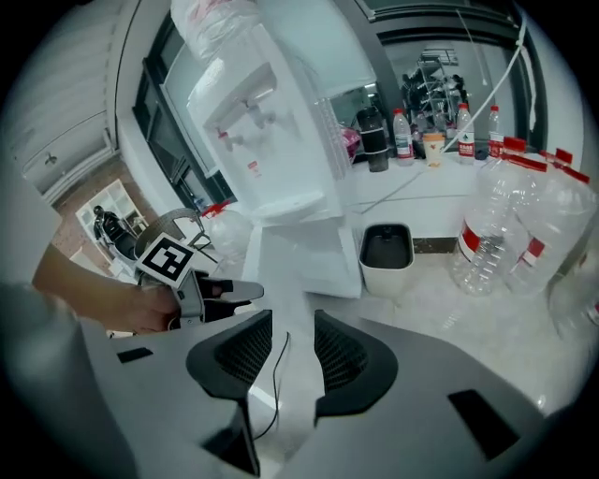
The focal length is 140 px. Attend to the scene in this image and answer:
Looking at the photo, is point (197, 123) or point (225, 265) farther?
point (225, 265)

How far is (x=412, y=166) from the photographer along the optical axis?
0.456 m

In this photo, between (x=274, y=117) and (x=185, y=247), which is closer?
(x=185, y=247)

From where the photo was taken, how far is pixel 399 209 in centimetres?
51.0

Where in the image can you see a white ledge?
(440,184)

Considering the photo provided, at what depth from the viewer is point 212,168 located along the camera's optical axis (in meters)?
1.268

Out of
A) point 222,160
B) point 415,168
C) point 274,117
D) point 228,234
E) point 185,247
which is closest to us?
point 185,247

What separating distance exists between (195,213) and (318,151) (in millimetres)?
1133

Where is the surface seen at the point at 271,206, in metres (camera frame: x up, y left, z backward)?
(0.103, 0.076, -0.407)

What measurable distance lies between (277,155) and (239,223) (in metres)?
0.585

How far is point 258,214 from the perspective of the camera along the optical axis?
1.343ft

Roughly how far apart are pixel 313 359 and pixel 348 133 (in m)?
0.907

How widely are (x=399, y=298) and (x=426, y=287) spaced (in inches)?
5.08

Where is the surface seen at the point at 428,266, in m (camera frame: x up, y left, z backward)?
(-0.114, -0.591, -0.505)

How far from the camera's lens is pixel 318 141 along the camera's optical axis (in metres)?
0.230

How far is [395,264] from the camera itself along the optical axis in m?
0.465

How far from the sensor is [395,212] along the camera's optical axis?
0.527m

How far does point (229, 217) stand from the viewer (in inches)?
30.62
